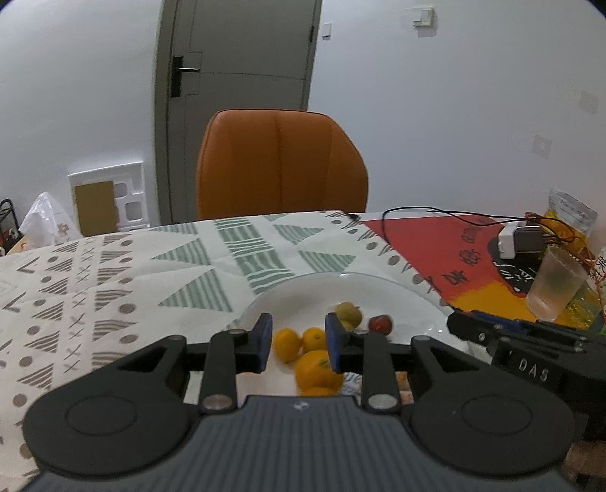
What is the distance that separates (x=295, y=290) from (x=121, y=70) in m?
1.522

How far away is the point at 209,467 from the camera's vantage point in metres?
0.039

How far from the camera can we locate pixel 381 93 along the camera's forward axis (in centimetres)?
101.9

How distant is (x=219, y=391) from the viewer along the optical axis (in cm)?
6.3

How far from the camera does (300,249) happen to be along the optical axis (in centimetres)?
38.8

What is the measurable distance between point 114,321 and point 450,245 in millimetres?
540

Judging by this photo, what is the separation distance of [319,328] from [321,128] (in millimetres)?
629

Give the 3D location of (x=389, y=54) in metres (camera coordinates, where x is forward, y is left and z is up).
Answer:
(0.911, -0.365, 0.820)

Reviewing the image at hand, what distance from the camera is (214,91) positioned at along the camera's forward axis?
4.236 ft

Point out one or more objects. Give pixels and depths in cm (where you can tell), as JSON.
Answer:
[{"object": "orange chair", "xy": [280, 162], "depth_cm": 71.8}, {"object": "white plate", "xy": [341, 278], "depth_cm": 28.8}, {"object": "white adapter", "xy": [511, 240], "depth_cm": 44.4}, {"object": "small dark red fruit", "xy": [380, 323], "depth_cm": 24.9}, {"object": "ribbed glass cup", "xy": [555, 284]}]

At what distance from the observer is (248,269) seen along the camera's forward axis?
332mm

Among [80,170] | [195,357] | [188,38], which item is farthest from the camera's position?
[80,170]

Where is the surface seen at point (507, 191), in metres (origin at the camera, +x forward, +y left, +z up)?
(0.644, -0.600, 0.178)

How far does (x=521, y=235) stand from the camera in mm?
430

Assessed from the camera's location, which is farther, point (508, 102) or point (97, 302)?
point (508, 102)

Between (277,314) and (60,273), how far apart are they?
0.985 feet

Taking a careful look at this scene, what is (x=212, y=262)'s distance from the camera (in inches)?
13.23

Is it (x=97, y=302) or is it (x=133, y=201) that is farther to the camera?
(x=133, y=201)
